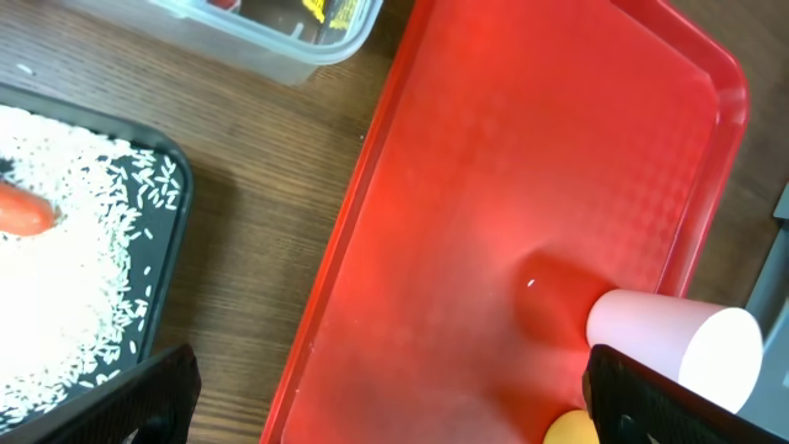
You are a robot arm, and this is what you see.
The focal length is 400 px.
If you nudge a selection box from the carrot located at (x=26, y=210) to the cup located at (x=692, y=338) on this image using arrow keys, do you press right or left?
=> right
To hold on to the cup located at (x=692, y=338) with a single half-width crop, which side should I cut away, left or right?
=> left
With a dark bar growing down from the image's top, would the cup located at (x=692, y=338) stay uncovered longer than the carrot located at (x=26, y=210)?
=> yes
